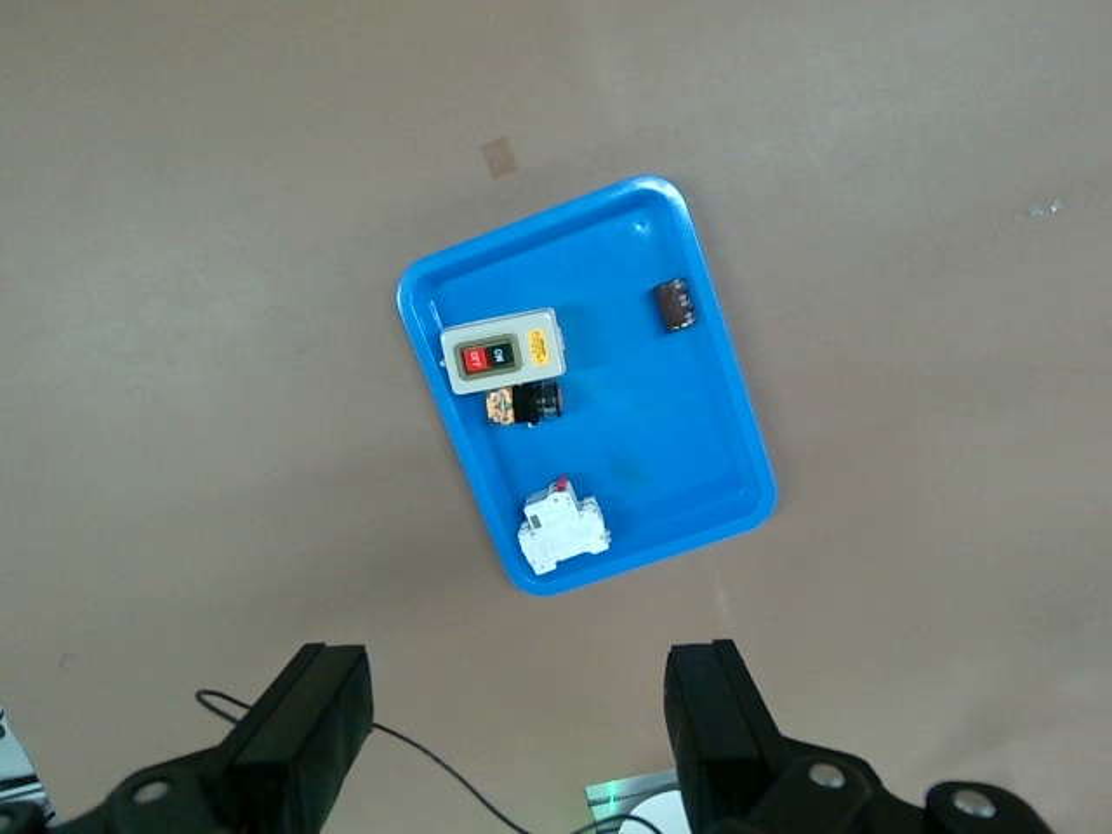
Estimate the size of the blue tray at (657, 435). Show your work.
True size: about 33.3 cm
Opposite edges: (528, 217), (647, 564)
Apparent size = sqrt((647 - 528)^2 + (564 - 217)^2) = 367 px
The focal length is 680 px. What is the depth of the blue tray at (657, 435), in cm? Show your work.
Depth = focal length * true size / apparent size = 680 * 33.3 / 367 = 61.7 cm
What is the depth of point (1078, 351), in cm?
60.9
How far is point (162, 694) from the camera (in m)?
0.72
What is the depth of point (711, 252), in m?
0.60
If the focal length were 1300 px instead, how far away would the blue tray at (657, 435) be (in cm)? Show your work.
Depth = focal length * true size / apparent size = 1300 * 33.3 / 367 = 118.0 cm
